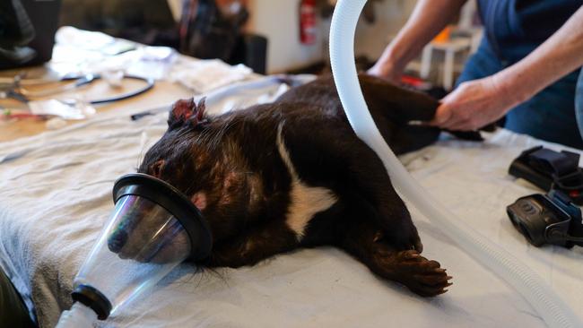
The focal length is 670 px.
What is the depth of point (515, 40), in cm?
122.0
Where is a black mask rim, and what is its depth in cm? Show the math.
Position in the image: (171, 206)
Opposite edges: (126, 174), (212, 243)
Span in the image = sqrt((212 - 126)^2 + (243 - 174)^2) = 110 px
Actual span: about 11.4 cm
Distance = focal length * actual span / span in the image = 670 * 11.4 / 110 = 69.4 cm
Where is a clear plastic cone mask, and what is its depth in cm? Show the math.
Position in the image: (140, 244)
Opposite edges: (86, 305), (183, 195)
Span in the image = sqrt((183 - 86)^2 + (305 - 195)^2) = 147 px
Actual span: about 15.3 cm
Distance = focal length * actual span / span in the image = 670 * 15.3 / 147 = 69.7 cm
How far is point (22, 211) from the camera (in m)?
0.856
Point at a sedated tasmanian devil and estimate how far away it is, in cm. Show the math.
Position in the image: (300, 179)
Opposite edges: (144, 158), (478, 136)
Span in the image = sqrt((478 - 144)^2 + (158 - 136)^2) = 335 px
Actual span: about 42.2 cm
Distance = focal length * actual span / span in the image = 670 * 42.2 / 335 = 84.4 cm
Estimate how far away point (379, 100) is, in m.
1.094
